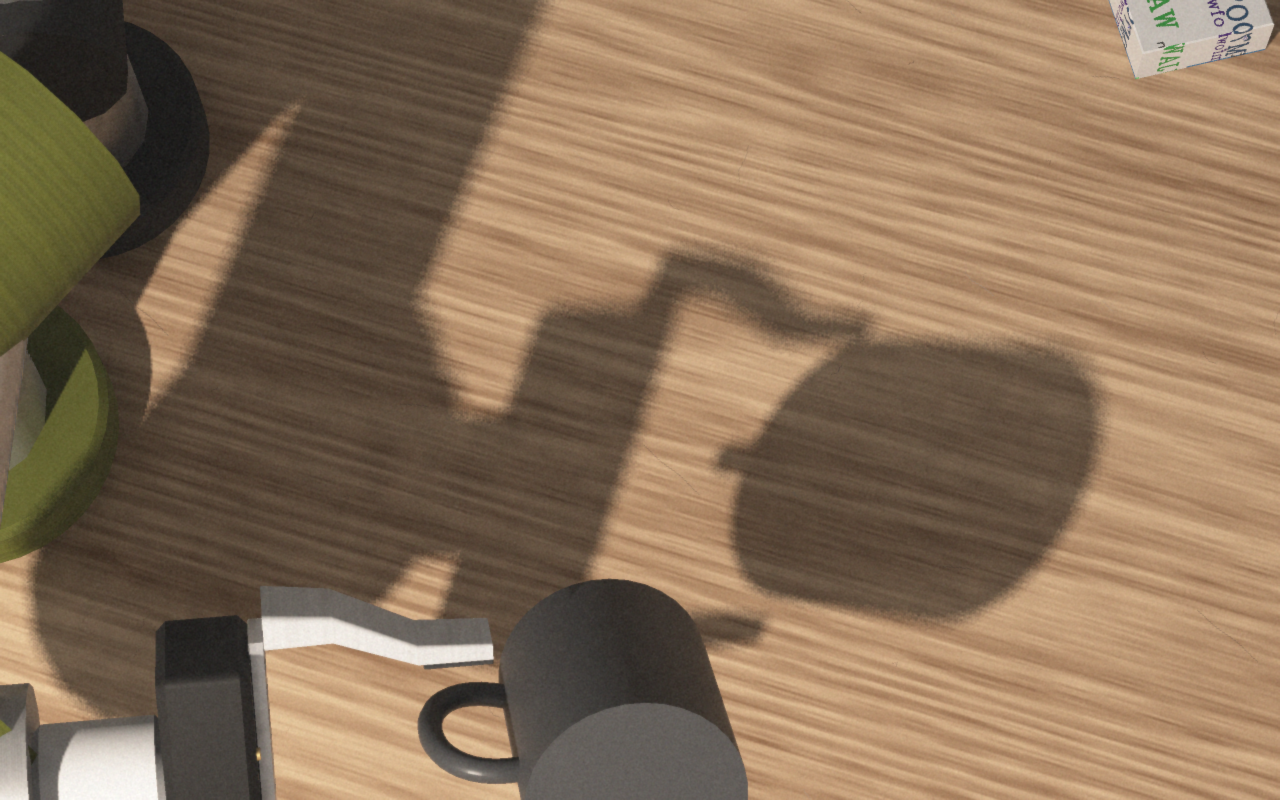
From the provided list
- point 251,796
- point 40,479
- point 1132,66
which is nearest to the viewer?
point 251,796

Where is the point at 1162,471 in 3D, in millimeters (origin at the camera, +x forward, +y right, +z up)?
(1421, 251, -34)

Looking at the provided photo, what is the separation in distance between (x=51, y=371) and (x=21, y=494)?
0.207 feet

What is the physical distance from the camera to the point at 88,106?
1346mm

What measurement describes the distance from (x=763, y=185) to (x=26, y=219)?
20.02 inches

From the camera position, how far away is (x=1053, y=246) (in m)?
1.466

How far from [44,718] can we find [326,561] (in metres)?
0.150

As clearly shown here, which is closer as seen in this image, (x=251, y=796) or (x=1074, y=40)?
(x=251, y=796)

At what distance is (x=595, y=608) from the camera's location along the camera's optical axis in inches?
46.82

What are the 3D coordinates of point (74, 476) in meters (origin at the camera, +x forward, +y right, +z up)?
(1.395, -0.266, -0.036)

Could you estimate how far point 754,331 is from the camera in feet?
4.766

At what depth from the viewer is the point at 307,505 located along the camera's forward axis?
142.4cm

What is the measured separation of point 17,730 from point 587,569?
1.172ft

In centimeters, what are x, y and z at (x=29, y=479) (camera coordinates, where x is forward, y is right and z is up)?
(139.5, -28.8, -3.7)

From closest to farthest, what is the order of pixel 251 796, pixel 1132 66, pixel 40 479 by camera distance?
1. pixel 251 796
2. pixel 40 479
3. pixel 1132 66

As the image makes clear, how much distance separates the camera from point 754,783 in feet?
4.493

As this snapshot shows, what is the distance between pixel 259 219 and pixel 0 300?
1.386 feet

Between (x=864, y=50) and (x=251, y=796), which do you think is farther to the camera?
(x=864, y=50)

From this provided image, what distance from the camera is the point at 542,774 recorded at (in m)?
1.128

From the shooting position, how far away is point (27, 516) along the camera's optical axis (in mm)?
1388

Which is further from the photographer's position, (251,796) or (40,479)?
(40,479)

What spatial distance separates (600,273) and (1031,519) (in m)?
0.244

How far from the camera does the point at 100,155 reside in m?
1.073
